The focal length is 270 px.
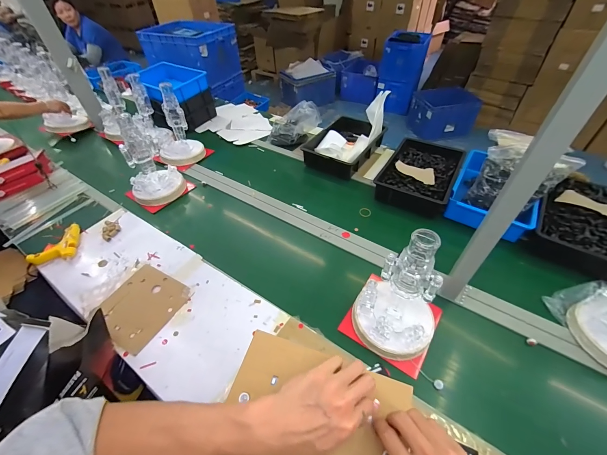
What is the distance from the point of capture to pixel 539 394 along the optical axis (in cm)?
108.7

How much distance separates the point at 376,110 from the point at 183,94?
1041mm

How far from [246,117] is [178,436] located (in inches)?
67.20

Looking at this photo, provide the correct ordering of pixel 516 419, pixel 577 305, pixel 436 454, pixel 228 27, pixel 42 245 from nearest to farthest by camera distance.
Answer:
pixel 436 454 → pixel 577 305 → pixel 42 245 → pixel 516 419 → pixel 228 27

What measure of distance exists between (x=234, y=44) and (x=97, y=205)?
188.8 cm

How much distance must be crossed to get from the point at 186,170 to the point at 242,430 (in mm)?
1205

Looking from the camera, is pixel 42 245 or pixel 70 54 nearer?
pixel 42 245

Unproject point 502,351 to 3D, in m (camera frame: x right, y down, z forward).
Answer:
(0.959, 0.596, 1.318)

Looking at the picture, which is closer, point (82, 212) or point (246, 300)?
point (246, 300)

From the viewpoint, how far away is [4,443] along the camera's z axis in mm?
232

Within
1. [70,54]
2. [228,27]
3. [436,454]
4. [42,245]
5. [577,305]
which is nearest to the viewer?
[436,454]

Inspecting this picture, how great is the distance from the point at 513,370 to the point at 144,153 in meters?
1.86

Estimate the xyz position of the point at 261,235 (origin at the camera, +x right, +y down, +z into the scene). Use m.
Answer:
(-0.199, 0.039, 1.293)

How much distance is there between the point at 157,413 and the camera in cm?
29.0

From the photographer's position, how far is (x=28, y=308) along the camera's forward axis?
41.72 inches

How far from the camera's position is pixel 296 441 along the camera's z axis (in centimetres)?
27.5

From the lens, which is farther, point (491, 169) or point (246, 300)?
point (491, 169)

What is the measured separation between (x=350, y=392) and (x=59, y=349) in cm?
65.3

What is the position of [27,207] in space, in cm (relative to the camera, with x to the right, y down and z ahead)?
(-123.8, -9.0, 123.0)

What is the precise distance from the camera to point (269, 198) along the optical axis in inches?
44.07

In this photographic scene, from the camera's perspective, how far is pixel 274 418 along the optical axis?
0.28 meters

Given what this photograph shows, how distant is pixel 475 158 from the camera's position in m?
1.17

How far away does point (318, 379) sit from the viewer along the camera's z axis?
306mm
